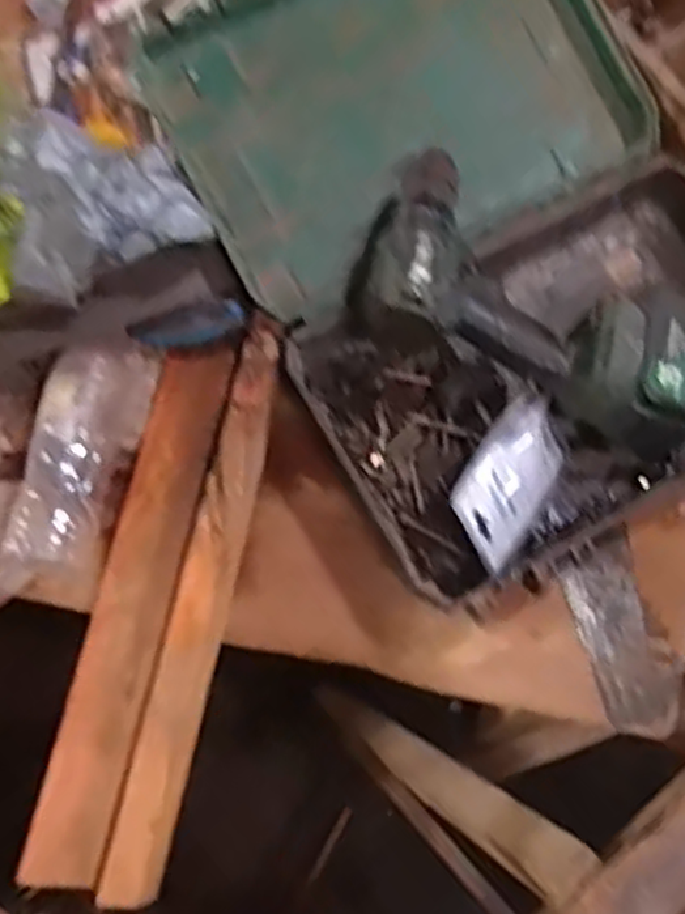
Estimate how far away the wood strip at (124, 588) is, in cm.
67.7
